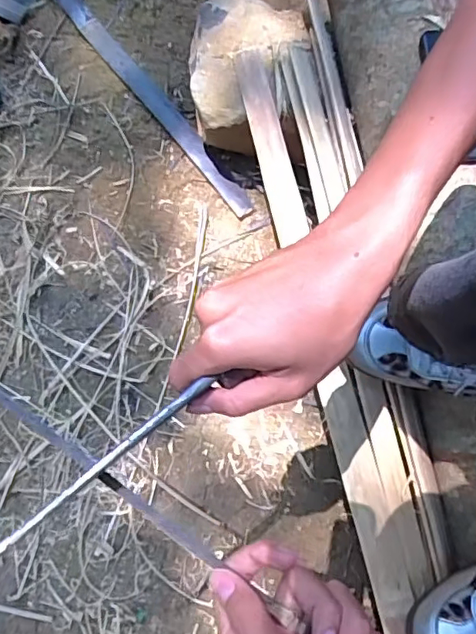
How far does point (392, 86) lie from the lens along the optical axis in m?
0.66

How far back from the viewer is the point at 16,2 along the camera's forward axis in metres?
0.92

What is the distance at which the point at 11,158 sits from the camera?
872 mm

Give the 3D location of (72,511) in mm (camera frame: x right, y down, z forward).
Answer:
(-226, 264, 754)

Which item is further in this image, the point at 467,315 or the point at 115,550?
the point at 115,550

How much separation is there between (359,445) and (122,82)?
2.223 ft

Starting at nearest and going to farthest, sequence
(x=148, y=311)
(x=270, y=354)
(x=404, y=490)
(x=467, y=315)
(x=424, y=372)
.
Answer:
1. (x=270, y=354)
2. (x=467, y=315)
3. (x=424, y=372)
4. (x=404, y=490)
5. (x=148, y=311)

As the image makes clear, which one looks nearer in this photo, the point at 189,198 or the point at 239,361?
the point at 239,361

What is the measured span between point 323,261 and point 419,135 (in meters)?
0.09

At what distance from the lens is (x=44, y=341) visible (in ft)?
2.66

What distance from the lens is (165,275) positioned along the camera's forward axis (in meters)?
0.84

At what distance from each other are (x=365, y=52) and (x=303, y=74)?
9.2cm

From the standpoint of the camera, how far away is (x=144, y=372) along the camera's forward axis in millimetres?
808

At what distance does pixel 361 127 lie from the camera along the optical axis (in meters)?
0.70

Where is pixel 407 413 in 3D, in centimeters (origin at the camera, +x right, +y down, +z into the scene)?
(18.6, 10.5, 62.4)

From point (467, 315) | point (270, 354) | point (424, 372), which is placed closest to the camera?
point (270, 354)

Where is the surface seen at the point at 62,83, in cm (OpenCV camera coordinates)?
(-29.7, -39.5, 90.5)

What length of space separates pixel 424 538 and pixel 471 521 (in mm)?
55

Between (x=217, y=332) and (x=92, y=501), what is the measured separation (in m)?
0.56

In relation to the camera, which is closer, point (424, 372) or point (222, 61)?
point (424, 372)

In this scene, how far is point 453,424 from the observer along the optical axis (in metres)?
0.59

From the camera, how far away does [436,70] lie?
321 mm

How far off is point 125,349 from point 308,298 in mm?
572
